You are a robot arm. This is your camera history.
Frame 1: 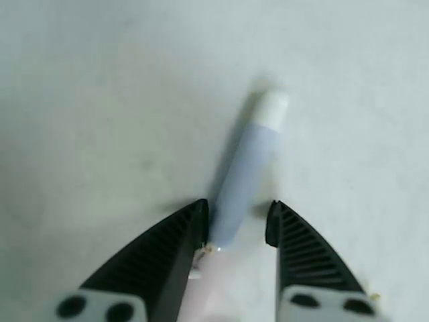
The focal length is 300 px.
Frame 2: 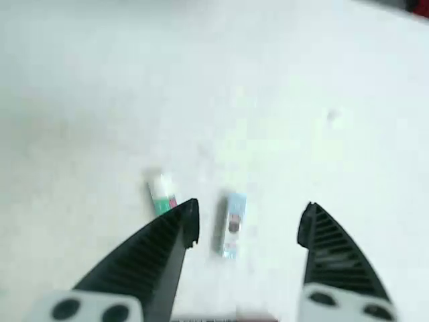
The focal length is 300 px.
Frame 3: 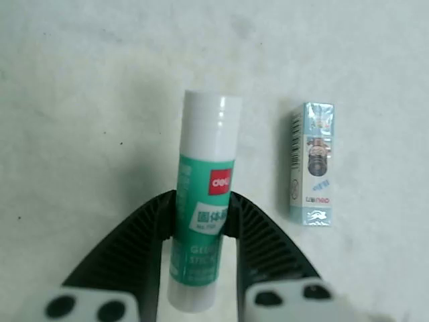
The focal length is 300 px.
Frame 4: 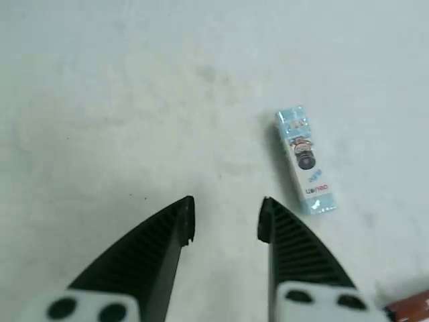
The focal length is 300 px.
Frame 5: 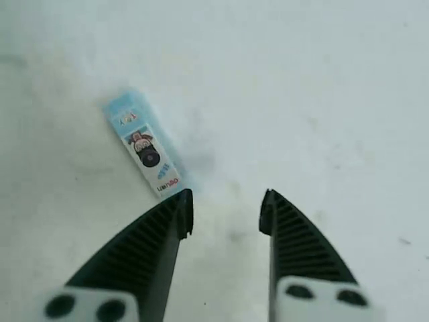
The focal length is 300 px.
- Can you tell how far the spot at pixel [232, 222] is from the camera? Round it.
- about 0.17 meters
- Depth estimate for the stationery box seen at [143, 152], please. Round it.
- about 0.15 meters
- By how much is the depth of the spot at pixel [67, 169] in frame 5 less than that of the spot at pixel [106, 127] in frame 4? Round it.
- 0.03 meters
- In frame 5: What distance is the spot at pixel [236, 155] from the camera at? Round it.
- about 0.16 meters
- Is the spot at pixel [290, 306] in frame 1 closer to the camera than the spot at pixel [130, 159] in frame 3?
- yes
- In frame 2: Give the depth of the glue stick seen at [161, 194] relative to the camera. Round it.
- about 0.33 meters
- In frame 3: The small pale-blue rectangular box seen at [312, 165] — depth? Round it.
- about 0.15 meters
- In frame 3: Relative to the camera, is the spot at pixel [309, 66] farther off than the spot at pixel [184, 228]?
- yes
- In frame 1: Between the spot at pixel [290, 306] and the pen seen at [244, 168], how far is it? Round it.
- about 0.07 meters
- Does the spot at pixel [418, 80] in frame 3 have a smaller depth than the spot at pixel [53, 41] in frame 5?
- no
